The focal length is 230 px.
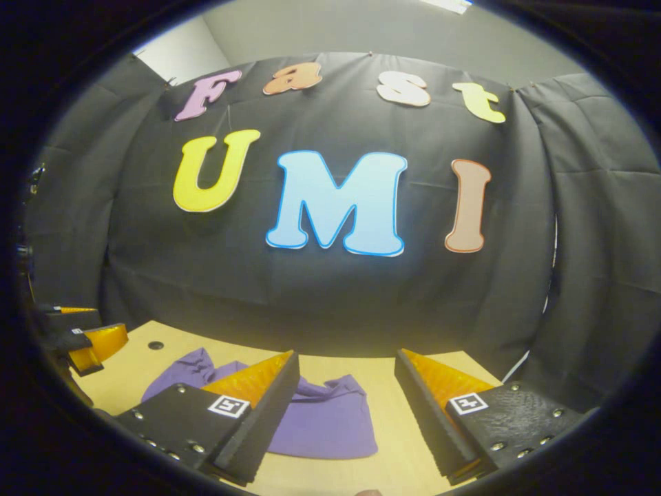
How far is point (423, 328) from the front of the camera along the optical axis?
546mm

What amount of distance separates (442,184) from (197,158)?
0.751m

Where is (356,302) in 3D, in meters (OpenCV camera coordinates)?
(0.064, 0.158, 0.544)

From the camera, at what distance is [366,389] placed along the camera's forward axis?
41.4 centimetres

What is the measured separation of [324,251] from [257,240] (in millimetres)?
182

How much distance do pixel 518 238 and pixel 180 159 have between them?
1.155 metres

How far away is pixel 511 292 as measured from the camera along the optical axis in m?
0.503

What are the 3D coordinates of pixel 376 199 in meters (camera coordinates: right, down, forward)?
(0.111, -0.134, 0.516)

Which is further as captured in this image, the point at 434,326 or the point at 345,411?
the point at 434,326

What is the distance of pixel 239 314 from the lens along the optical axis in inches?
22.34

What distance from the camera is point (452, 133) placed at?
51.6 centimetres

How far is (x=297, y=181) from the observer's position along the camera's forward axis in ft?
1.787

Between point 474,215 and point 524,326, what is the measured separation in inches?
18.12

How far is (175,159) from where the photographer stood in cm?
58.1

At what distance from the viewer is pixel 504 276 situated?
515 mm

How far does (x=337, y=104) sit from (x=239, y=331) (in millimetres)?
830

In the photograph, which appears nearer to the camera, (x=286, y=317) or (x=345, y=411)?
(x=345, y=411)

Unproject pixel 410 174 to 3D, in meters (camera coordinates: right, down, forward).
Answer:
(0.204, -0.220, 0.523)

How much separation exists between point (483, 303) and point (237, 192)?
812 millimetres

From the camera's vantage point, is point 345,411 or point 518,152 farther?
point 518,152

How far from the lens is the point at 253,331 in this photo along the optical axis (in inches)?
22.42
